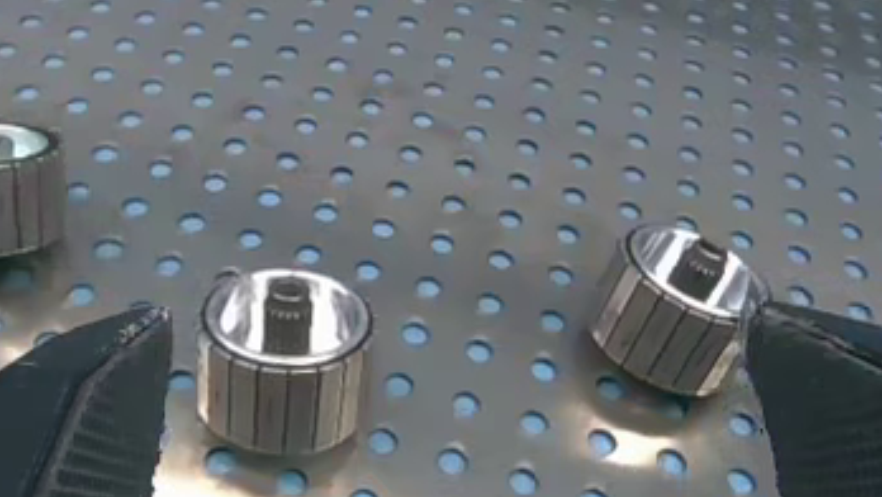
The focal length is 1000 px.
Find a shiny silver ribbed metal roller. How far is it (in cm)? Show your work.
Position in the image: (287, 333)
Opposite edges: (285, 270), (285, 455)
Size in pixels = 455 − 270 = 185 px
Real size ≈ 4.1 cm
Distance from the camera = focal length × real size / size in pixels = 1000 × 4.1 / 185 = 22.2 cm
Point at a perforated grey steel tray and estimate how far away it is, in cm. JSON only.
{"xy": [389, 24], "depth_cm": 35.0}
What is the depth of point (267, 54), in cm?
32.9
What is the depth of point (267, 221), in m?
0.277
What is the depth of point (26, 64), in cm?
31.1
